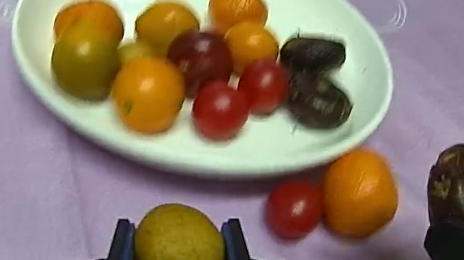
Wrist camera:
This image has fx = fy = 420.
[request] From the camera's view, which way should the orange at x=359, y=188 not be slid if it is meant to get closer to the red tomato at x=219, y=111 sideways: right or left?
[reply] Right
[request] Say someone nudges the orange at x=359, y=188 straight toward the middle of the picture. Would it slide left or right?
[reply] Left
